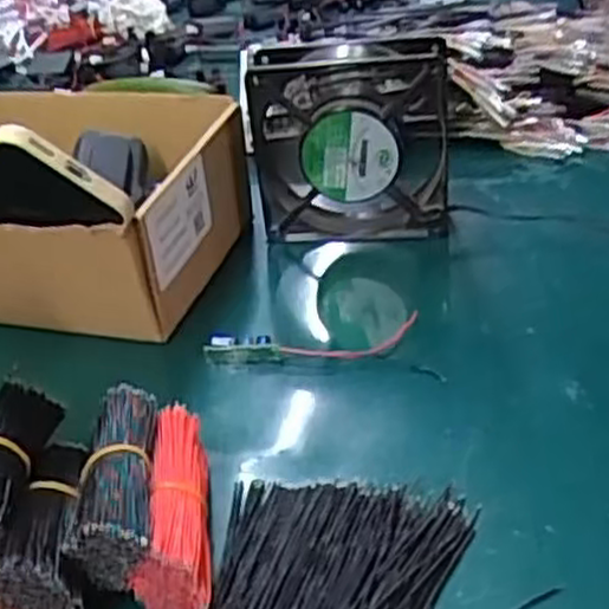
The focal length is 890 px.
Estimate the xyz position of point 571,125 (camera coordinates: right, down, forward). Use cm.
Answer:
(19.4, -13.0, 66.7)

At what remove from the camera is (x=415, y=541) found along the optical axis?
0.367 m

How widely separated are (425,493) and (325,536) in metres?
0.050

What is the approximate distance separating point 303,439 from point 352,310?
7.73 inches

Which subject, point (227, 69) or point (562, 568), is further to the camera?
point (227, 69)

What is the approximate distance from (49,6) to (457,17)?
613 mm

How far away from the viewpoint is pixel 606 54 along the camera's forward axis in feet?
2.303

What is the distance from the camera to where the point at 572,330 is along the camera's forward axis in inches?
19.08

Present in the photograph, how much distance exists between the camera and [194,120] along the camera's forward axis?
24.76 inches

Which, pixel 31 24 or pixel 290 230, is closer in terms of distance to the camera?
pixel 290 230

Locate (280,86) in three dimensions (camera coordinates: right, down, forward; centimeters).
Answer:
(-1.4, -13.1, 54.6)

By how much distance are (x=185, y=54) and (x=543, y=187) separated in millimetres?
472

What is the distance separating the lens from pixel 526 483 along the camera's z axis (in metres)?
0.396

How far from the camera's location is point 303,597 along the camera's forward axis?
0.346 m

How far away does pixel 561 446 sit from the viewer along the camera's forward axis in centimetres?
41.2

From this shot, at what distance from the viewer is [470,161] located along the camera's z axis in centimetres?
67.5

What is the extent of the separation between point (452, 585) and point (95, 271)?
258 mm

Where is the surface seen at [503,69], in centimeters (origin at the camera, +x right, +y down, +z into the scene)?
(14.6, -17.2, 67.3)

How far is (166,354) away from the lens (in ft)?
1.691

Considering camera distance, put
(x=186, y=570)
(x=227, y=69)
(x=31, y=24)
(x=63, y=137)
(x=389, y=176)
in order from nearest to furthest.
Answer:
(x=186, y=570) → (x=389, y=176) → (x=63, y=137) → (x=227, y=69) → (x=31, y=24)

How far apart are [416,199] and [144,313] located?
0.638 feet

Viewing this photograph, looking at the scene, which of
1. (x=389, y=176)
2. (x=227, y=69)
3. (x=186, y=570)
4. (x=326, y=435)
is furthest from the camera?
(x=227, y=69)

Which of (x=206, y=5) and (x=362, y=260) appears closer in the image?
(x=362, y=260)
